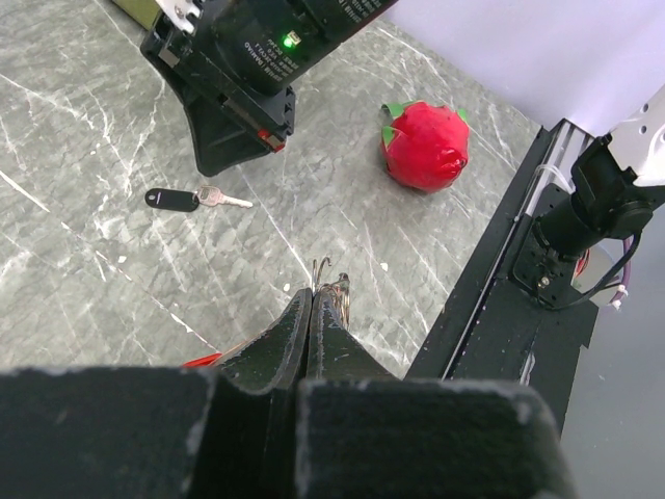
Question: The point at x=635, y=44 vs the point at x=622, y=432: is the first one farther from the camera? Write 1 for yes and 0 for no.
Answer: 1

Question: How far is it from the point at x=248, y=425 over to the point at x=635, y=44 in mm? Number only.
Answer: 756

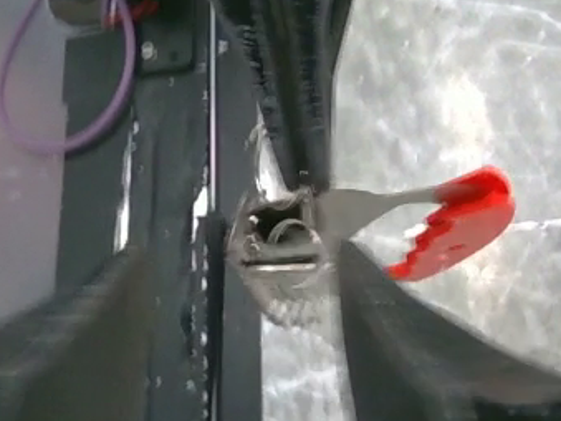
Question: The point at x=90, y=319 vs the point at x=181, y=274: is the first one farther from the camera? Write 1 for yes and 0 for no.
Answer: 0

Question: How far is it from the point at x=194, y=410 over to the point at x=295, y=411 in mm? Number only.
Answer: 68

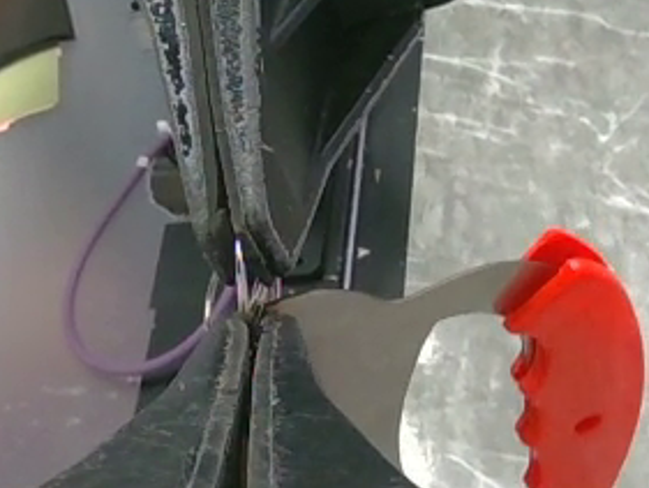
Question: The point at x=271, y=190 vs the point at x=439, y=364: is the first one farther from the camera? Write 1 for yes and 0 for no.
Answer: 0

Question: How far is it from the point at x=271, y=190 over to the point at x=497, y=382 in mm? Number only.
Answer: 381

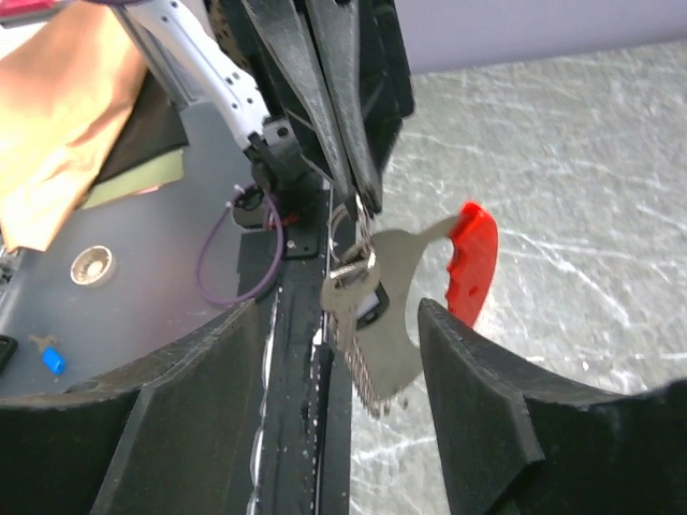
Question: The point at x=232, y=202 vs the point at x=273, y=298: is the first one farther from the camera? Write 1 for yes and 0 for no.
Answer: 1

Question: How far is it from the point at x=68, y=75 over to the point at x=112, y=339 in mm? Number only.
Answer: 524

